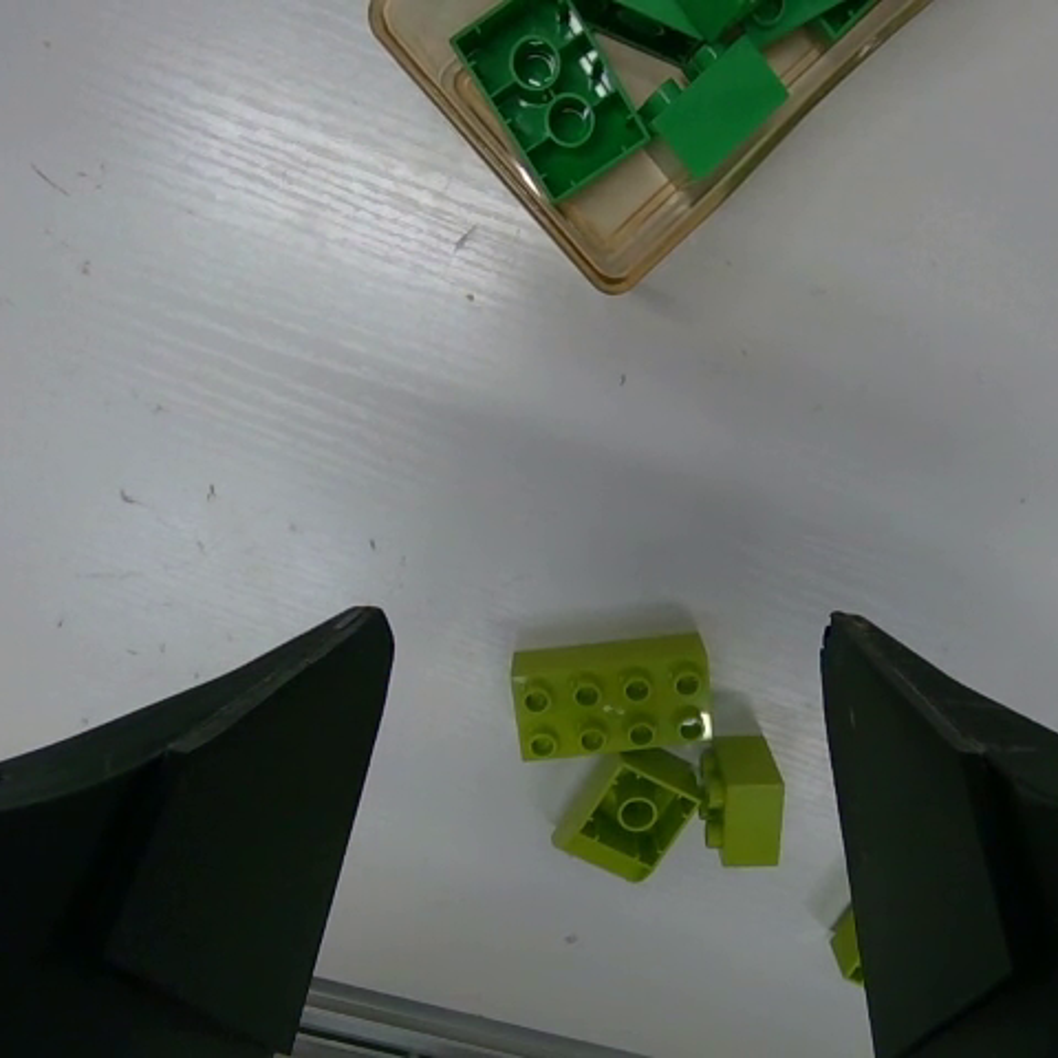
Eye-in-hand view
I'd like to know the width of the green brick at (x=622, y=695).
3.4 cm
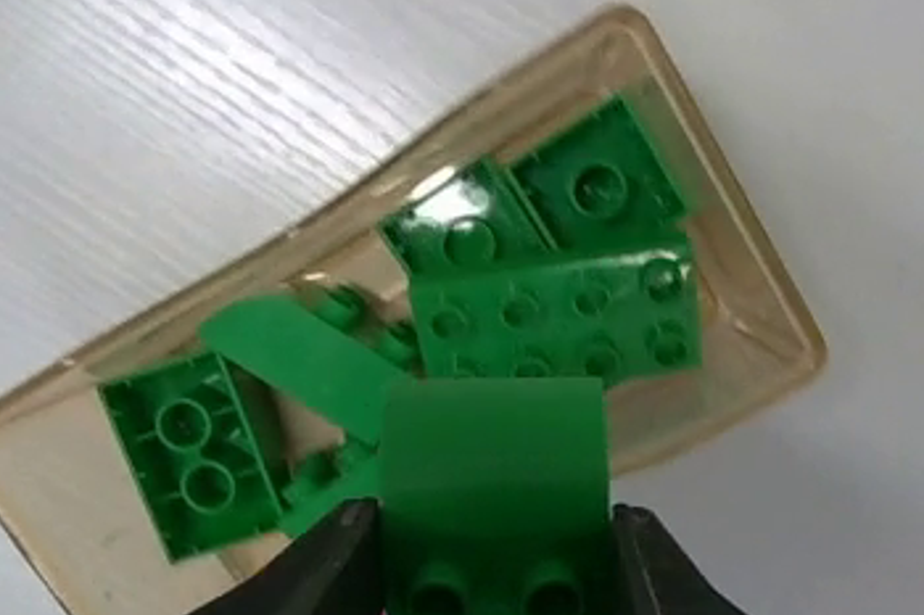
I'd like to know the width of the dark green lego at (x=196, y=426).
3.7 cm
